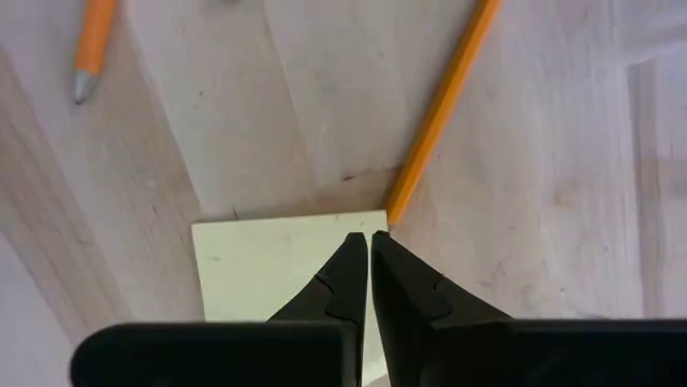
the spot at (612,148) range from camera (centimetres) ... 14
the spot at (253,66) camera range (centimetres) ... 13
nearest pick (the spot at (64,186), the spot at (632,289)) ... spot at (64,186)
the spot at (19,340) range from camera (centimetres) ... 14
